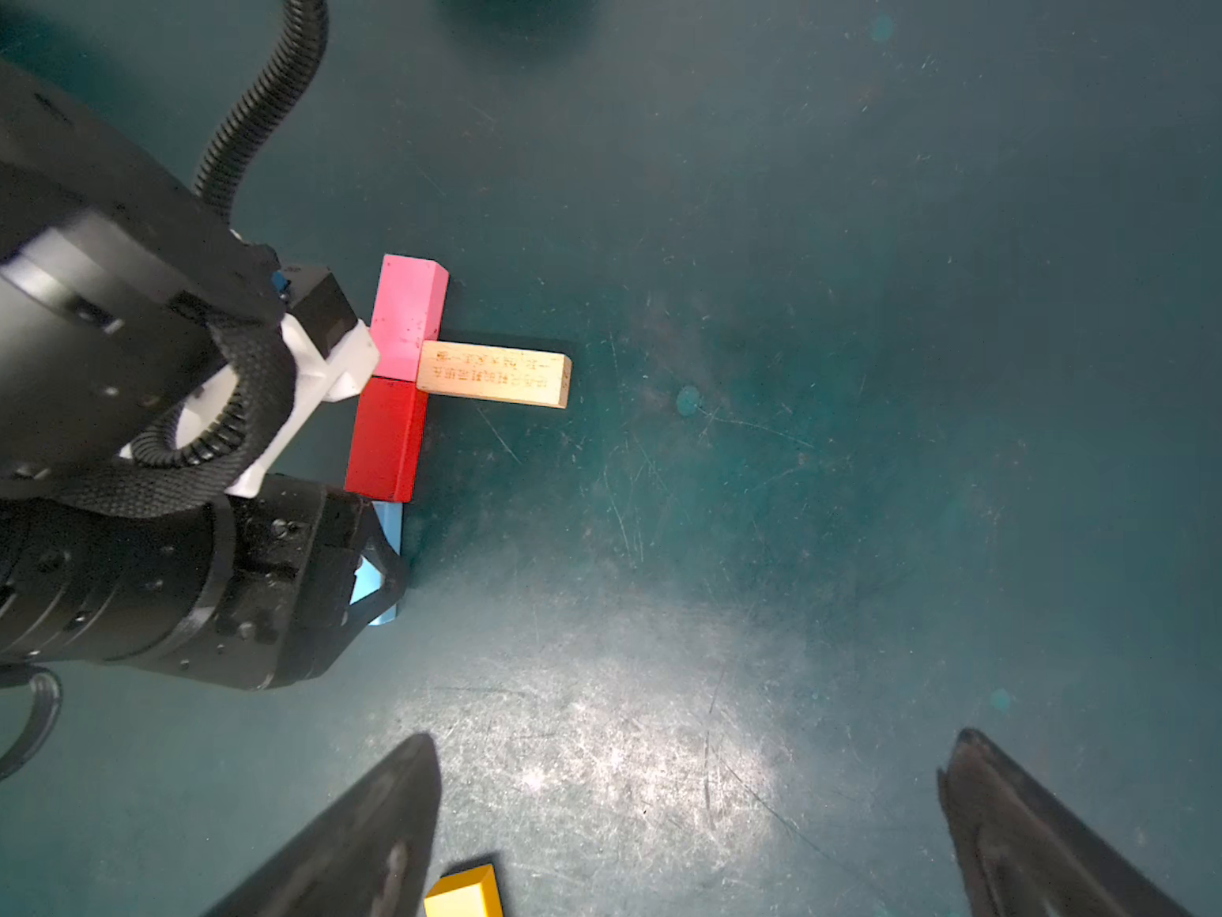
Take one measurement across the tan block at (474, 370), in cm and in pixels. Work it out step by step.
Actual size: about 8.2 cm
Edge pixels: (418, 364), (571, 381)
Apparent size = sqrt((571 - 418)^2 + (381 - 364)^2) = 154 px
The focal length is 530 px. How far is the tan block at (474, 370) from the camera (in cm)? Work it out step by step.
Depth = focal length * actual size / apparent size = 530 * 8.2 / 154 = 28.2 cm
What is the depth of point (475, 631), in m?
0.283
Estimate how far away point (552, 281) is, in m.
0.296
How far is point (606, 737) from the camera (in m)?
0.276
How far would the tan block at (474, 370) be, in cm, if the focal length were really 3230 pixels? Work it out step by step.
Depth = focal length * actual size / apparent size = 3230 * 8.2 / 154 = 172.0 cm
